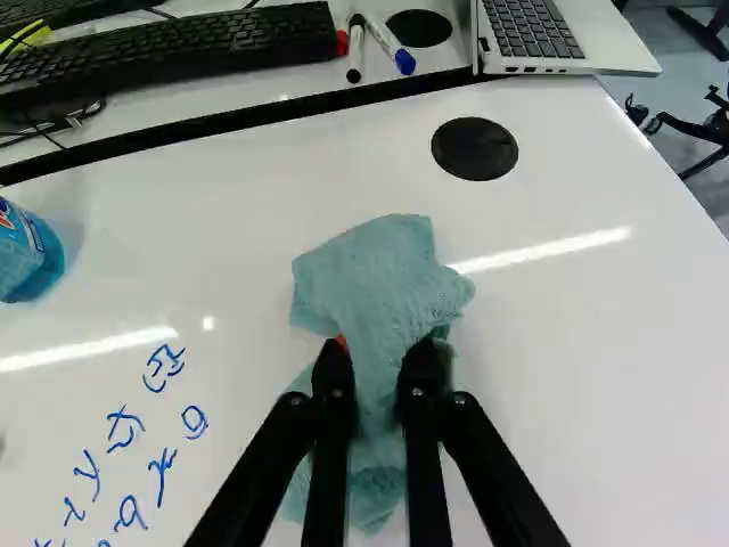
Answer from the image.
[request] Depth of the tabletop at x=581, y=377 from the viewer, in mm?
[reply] About 202 mm from the camera.
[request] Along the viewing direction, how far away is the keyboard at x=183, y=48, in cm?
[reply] The keyboard at x=183, y=48 sits about 30.5 cm away.
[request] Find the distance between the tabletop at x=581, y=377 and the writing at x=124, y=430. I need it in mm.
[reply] 339 mm
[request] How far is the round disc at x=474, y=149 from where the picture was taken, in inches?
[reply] The round disc at x=474, y=149 sits about 11.2 in away.
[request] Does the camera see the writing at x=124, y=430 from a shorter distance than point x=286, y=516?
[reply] No
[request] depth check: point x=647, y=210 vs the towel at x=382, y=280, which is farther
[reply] The farther one is point x=647, y=210.
